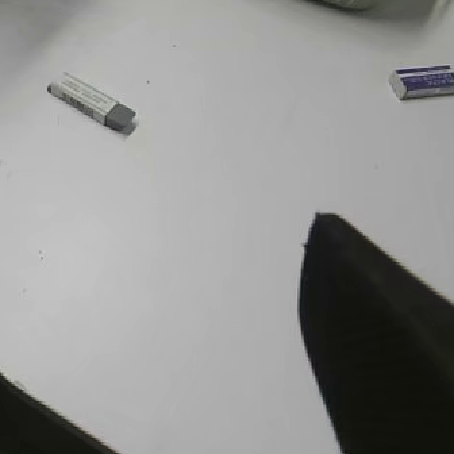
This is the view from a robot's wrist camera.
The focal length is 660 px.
In gripper-forward terms, how far away is the blue-and-white eraser seen at (434, 80) from the tips?

32.7cm.

Tell me whether the blue-and-white eraser seen at (434, 80) is left or right of the end effector.

Right.

